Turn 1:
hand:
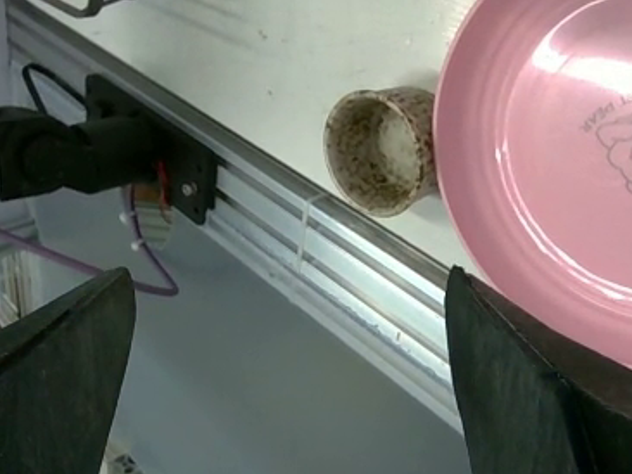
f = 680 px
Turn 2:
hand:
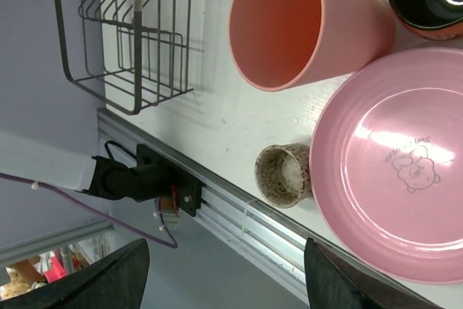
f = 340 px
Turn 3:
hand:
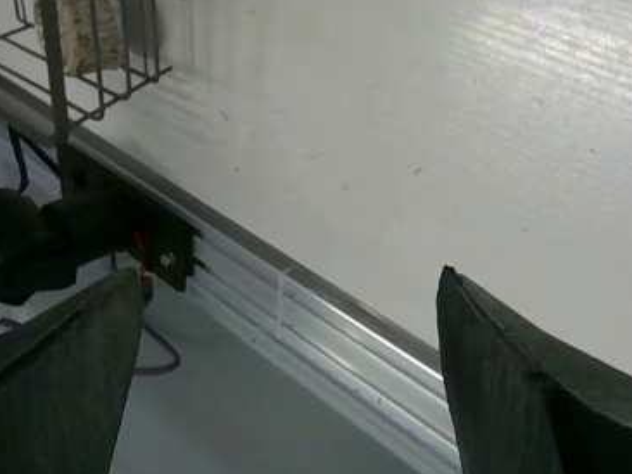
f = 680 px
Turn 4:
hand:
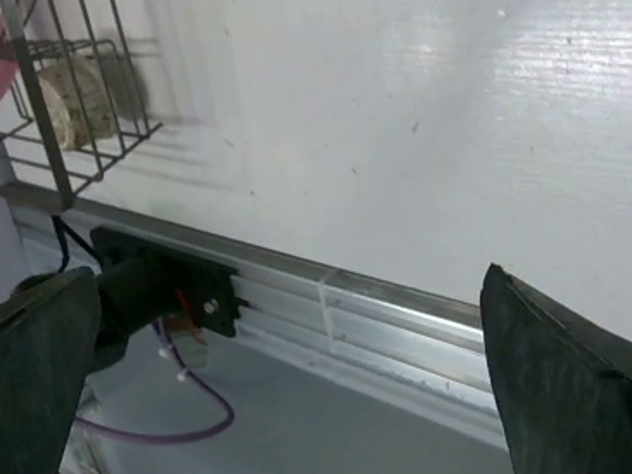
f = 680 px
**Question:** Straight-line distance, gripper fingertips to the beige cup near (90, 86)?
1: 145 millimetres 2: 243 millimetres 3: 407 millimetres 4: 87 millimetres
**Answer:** 3

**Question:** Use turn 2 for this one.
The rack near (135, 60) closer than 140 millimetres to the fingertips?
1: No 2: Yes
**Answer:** 1

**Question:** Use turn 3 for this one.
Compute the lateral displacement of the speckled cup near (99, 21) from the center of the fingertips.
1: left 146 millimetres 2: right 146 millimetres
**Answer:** 1

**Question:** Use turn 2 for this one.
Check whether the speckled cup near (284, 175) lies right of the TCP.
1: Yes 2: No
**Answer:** 1

